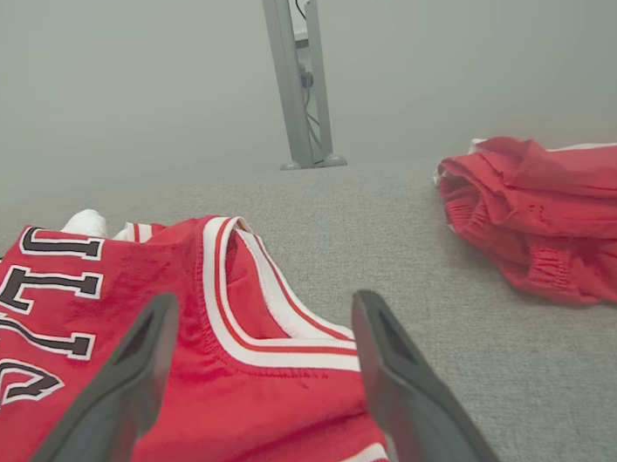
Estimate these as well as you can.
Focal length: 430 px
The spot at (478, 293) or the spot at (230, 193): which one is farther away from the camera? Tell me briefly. That's the spot at (230, 193).
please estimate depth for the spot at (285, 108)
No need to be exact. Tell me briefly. Depth: 27 in.
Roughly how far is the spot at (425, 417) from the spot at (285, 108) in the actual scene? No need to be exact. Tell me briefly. About 26 in, straight-line.
